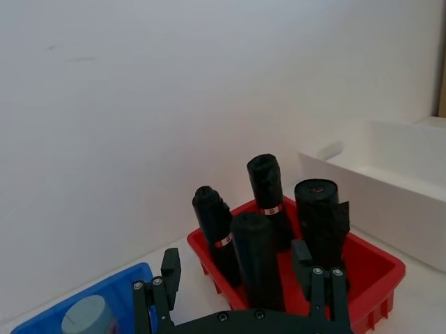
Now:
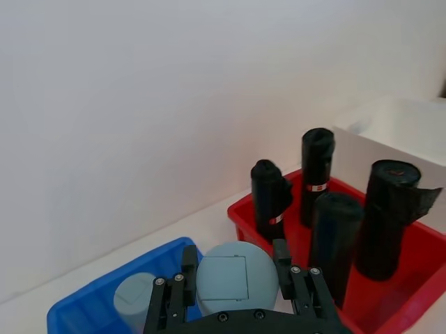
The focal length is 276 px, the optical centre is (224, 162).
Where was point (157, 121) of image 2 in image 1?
[123, 159]
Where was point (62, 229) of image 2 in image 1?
[41, 260]
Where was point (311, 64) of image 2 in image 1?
[273, 97]
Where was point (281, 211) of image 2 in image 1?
[226, 234]
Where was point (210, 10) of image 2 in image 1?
[163, 62]
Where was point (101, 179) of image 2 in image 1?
[75, 213]
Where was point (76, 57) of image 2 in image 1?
[45, 110]
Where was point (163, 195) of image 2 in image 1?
[136, 226]
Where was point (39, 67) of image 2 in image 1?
[15, 121]
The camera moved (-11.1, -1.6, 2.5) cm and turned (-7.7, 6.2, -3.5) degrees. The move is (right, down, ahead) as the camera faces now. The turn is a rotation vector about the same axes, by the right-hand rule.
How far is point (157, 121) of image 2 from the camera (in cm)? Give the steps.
Same point in image 1: (123, 159)
Lens distortion: small
Without the rotation = (123, 159) rotated by (7.7, -6.2, 3.5) degrees = (88, 113)
Shift in x = 88 - 157 = -69 px
Pixels from centre = 88 - 224 = -136 px
Depth = (focal length * move right - pixels from centre * move ahead) / shift = (276 * (-11.1) - (-136) * 2.5) / (-69) = (-3063.6 - (-340)) / (-69) = -2723.6 / (-69) = 39.5 cm
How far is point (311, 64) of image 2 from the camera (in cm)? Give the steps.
Same point in image 1: (273, 97)
Lens distortion: small
Without the rotation = (273, 97) rotated by (7.7, -6.2, 3.5) degrees = (249, 60)
Shift in x = 249 - 311 = -62 px
Pixels from centre = 249 - 224 = 25 px
Depth = (focal length * move right - pixels from centre * move ahead) / shift = (276 * (-11.1) - 25 * 2.5) / (-62) = (-3063.6 - 62.5) / (-62) = -3126.1 / (-62) = 50.4 cm
